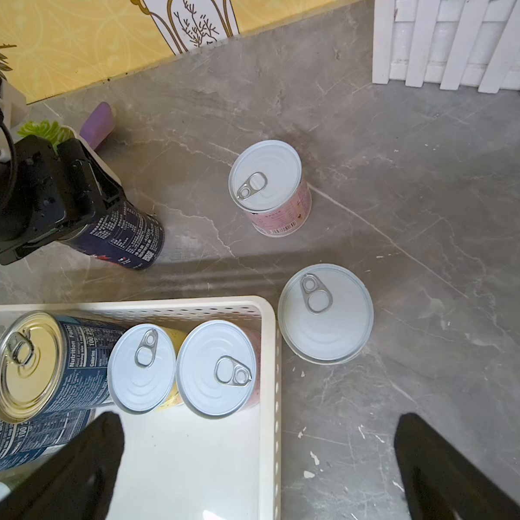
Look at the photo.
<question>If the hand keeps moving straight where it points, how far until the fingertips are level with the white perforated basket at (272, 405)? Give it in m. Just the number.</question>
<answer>0.082</answer>
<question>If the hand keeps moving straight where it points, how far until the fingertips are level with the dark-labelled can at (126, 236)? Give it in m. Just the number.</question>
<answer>0.230</answer>
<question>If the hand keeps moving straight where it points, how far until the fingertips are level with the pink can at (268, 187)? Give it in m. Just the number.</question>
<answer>0.225</answer>
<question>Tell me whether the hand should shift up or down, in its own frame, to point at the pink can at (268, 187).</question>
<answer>up</answer>
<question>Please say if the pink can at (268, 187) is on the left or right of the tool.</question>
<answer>right</answer>
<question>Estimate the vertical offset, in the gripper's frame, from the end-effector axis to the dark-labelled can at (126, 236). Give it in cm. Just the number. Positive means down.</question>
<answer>3.0</answer>
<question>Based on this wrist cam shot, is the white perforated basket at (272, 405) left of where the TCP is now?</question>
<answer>no</answer>
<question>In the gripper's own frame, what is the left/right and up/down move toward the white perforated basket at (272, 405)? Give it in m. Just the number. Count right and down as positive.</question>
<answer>[0.013, 0.091]</answer>
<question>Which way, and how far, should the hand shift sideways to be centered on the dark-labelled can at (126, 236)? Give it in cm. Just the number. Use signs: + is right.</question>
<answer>-13.8</answer>
